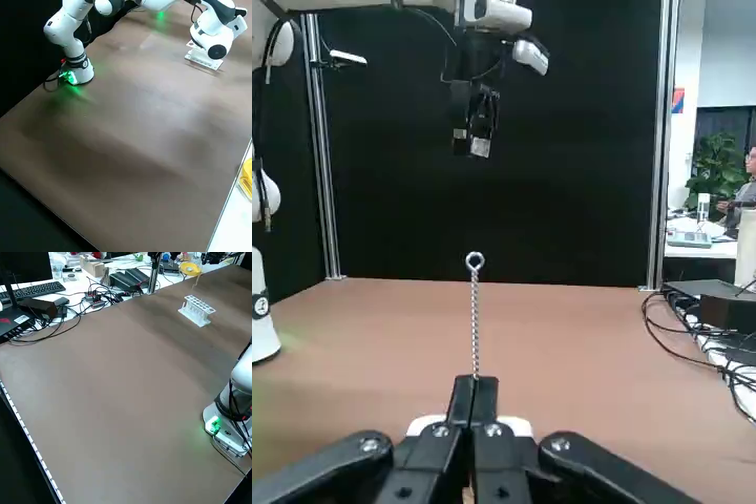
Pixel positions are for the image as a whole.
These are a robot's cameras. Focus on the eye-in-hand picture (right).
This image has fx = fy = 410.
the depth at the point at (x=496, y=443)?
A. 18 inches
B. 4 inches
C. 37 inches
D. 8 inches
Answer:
B
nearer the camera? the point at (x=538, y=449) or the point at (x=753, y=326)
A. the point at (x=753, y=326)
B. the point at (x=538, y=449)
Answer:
B
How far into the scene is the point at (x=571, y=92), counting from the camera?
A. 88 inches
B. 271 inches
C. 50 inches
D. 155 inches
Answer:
C
